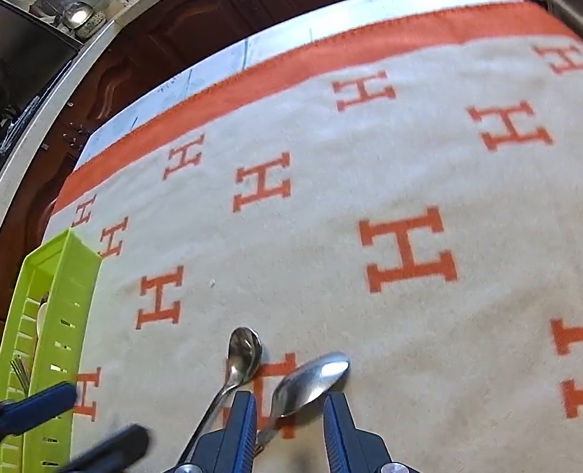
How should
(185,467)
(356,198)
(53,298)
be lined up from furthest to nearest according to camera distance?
(53,298)
(356,198)
(185,467)

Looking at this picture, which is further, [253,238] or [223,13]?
[223,13]

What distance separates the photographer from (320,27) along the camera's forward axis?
37.1cm

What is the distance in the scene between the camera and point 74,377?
0.848 feet

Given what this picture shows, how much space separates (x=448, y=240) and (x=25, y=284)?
16.21 inches

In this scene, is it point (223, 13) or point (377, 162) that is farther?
point (223, 13)

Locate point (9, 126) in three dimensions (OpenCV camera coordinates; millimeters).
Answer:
(-690, -326, 685)

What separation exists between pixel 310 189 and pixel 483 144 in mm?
114

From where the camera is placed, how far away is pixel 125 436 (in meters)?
0.136

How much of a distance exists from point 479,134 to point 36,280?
0.443 metres

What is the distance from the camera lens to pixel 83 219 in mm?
391

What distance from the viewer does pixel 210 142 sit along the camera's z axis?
0.327 m

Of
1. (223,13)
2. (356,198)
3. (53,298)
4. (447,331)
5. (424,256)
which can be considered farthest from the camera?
(223,13)

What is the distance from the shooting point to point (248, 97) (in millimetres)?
339

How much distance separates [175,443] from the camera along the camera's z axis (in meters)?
0.185

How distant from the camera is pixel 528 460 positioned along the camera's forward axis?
0.105 meters

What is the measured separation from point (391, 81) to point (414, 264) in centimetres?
16.1

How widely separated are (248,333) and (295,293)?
0.112 feet

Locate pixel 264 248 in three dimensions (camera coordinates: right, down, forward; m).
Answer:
(-0.017, 0.008, 0.228)

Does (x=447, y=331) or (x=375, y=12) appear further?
(x=375, y=12)

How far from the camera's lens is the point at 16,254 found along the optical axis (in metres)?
0.485

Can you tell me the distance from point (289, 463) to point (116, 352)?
169 millimetres

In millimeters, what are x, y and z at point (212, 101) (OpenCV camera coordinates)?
(-83, -149, 371)
